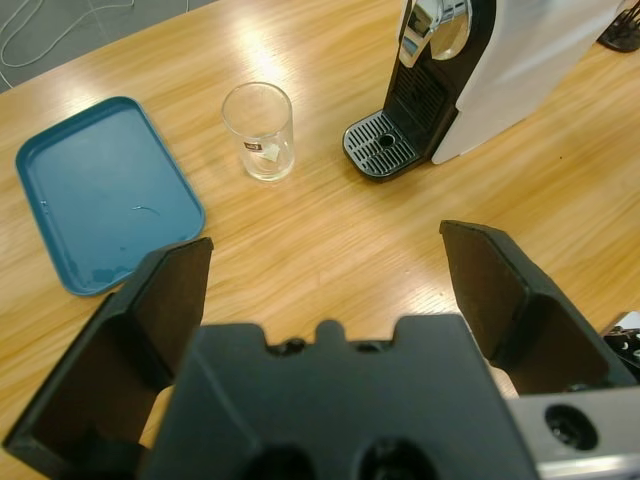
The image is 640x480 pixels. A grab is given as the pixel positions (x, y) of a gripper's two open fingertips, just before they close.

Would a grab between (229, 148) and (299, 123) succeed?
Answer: Yes

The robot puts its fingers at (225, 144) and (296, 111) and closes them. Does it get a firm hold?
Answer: Yes

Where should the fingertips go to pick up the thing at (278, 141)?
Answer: [[220, 133], [299, 117]]

